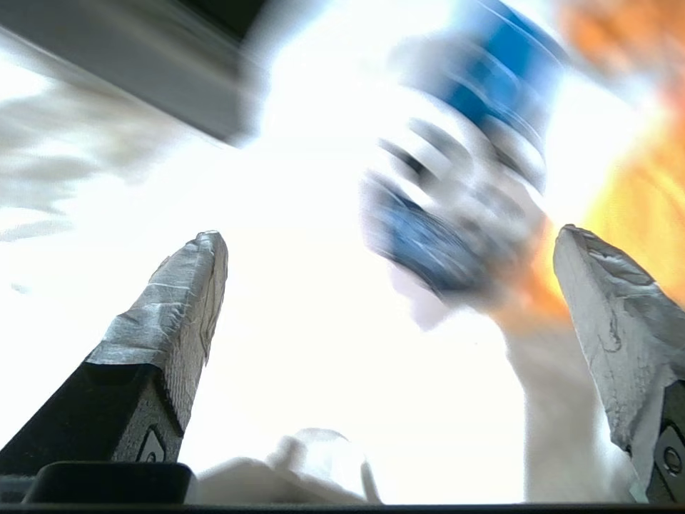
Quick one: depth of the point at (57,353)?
0.663 m
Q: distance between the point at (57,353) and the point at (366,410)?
0.447 m
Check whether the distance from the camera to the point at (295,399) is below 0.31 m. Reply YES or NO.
NO
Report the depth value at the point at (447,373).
0.607 m
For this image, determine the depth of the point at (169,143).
0.642 m
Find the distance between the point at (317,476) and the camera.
0.628 m
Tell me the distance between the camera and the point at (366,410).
0.619 m
